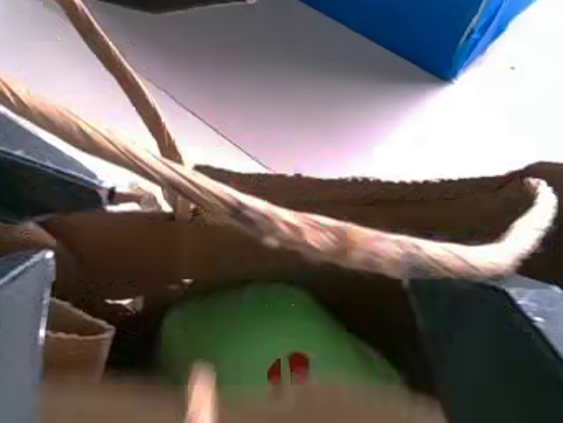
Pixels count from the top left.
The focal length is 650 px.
Please report the distance between the lens and the green plush toy at <260, 341>.
19.0 cm
Between point <246, 324> and point <365, 12>, which is at greater depth?
point <365, 12>
Which is farther from the spot the photo was taken from, point <471, 298> or point <345, 147>?
point <345, 147>
How far away from the viewer does point <380, 37> sit?
39.9 cm
Is point <256, 359> in front of point <377, 52>, as seen from the camera? Write 1 for yes and 0 for no.
1
Next, the distance between the green plush toy at <260, 341> and point <471, 298>.
11.0 cm
